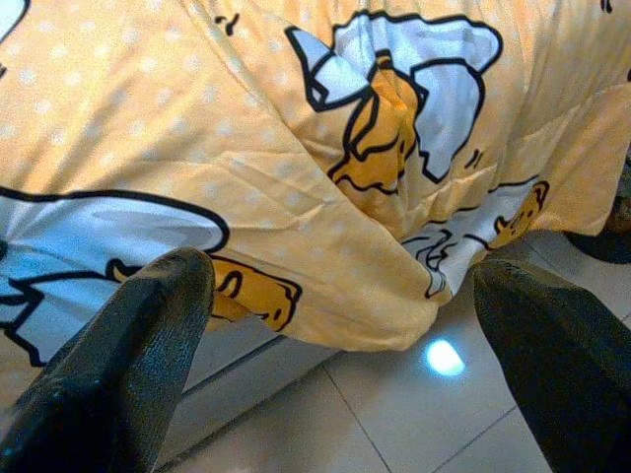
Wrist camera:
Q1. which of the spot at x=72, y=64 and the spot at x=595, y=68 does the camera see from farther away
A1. Of the two, the spot at x=72, y=64 and the spot at x=595, y=68, the farther is the spot at x=595, y=68.

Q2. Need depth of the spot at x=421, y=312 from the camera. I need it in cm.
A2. Looking through the camera, the spot at x=421, y=312 is about 43 cm away.

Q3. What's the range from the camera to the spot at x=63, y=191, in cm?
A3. The camera is separated from the spot at x=63, y=191 by 26 cm.

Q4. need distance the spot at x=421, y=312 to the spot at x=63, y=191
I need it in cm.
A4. The Euclidean distance from the spot at x=421, y=312 to the spot at x=63, y=191 measures 35 cm.

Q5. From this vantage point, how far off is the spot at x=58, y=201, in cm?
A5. Looking through the camera, the spot at x=58, y=201 is about 26 cm away.

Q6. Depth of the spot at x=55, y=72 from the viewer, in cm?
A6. The photo places the spot at x=55, y=72 at a depth of 26 cm.

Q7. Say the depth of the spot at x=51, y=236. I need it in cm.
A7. In camera coordinates, the spot at x=51, y=236 has a depth of 26 cm.

